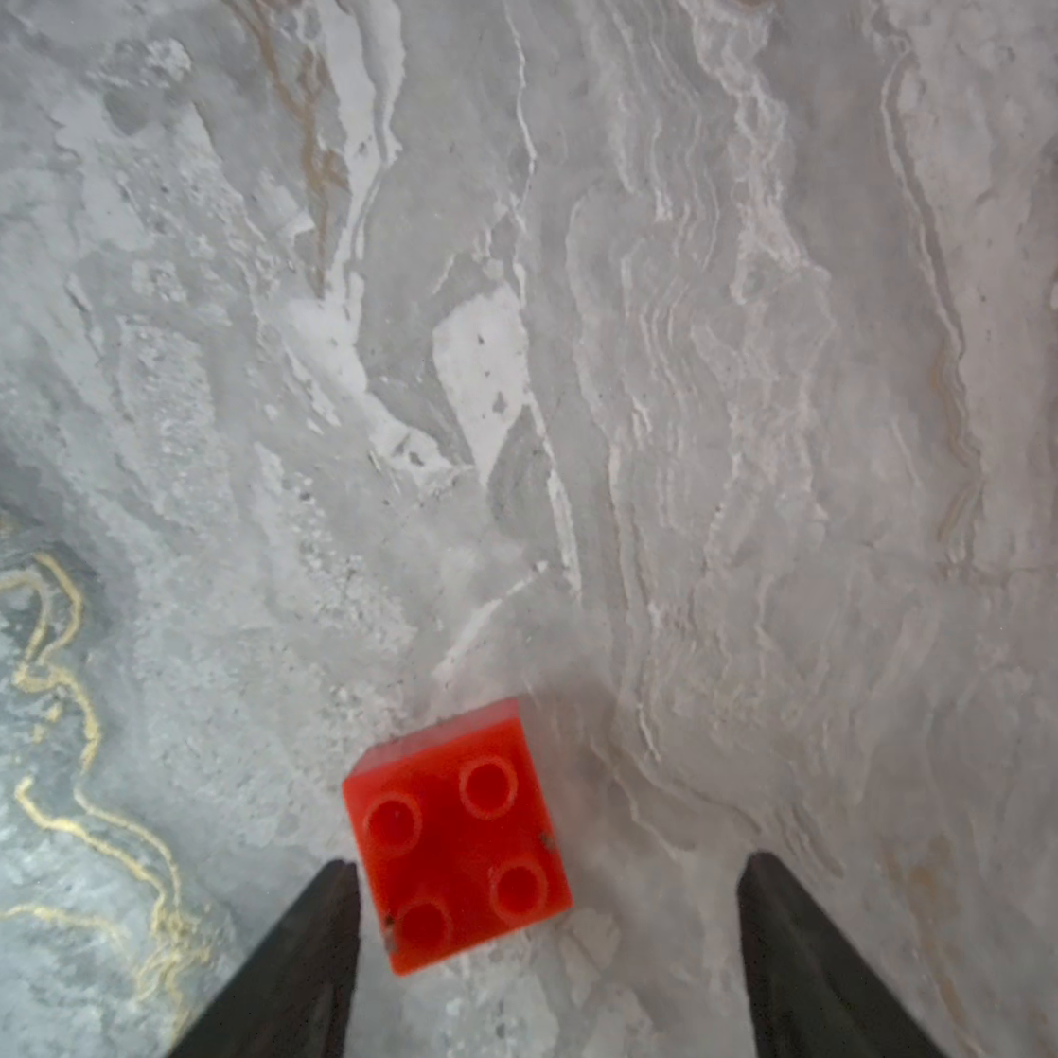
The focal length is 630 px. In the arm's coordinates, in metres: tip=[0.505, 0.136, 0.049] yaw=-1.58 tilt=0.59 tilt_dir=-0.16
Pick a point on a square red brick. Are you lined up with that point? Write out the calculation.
Square red brick: pixel (455, 838)
Going straight down, the gripper lands at: (552, 859)
Offset right in the picture ~ -0.017 m
Offset up in the picture ~ 0.003 m
Picture right, in the arm's axes = (cos(yaw), sin(yaw)) = (cos(-1.58), sin(-1.58)) = (-0.009, -1.000)
Picture up, in the arm's axes = (-sin(yaw), cos(yaw)) = (1.000, -0.009)
Move = offset right * picture right + offset up * picture up = -0.017 * (-0.009, -1.000) + 0.003 * (1.000, -0.009) = (0.003, 0.017) m
Target = tip + move = (0.505, 0.136) + (0.003, 0.017) = (0.508, 0.153) m
Distance to move = sqrt(0.003**2 + 0.017**2) = 0.017 m
Lined up (within 0.02 m)? 0.017 < 0.02, so yes
